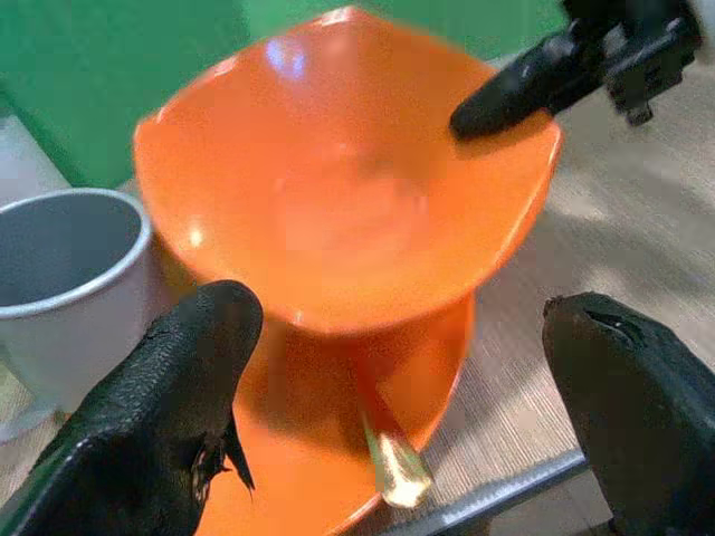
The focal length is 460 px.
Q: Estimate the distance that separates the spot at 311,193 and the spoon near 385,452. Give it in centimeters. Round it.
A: Best guess: 14 centimeters.
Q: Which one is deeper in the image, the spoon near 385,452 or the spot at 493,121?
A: The spot at 493,121 is deeper.
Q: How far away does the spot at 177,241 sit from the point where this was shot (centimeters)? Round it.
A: Roughly 17 centimeters from the viewpoint.
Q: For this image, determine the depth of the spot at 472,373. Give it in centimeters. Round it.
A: 20 centimeters from the camera.
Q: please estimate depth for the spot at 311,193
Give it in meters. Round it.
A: Looks like 0.25 meters.
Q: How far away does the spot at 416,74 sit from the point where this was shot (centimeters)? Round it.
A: Depth: 24 centimeters.
